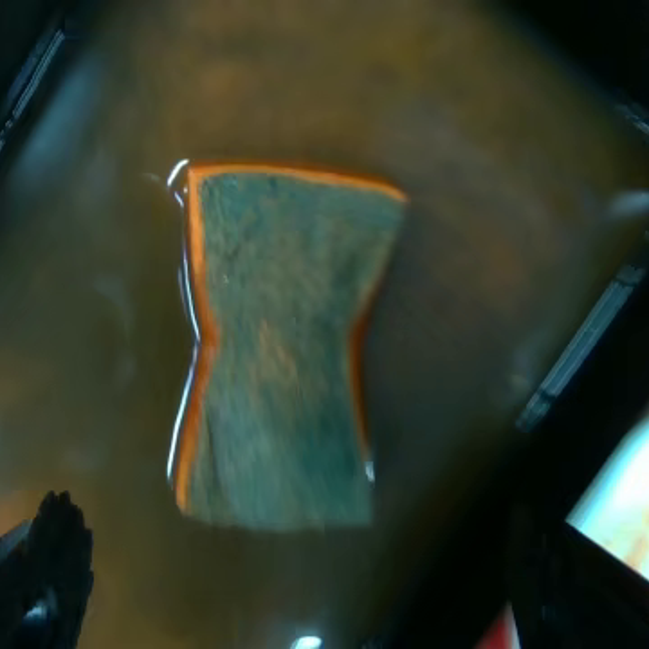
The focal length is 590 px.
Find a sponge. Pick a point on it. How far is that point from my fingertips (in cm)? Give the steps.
Where the fingertips would meet: pixel (291, 532), depth ≈ 9.5 cm
Sponge: pixel (292, 228), depth ≈ 14.1 cm
Forward = object depth - fingertip depth = 14.1 - 9.5 = 4.6 cm
Right of the fingertips ≈ 0.0 cm
Down from the fingertips ≈ -5.7 cm
Straight-line distance = √(forward² + right² + down²) = √(4.6² + 0.0² + (-5.7)²) = 7.3 cm
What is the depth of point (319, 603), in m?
0.196
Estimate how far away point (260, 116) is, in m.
0.163
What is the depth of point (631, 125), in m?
0.179
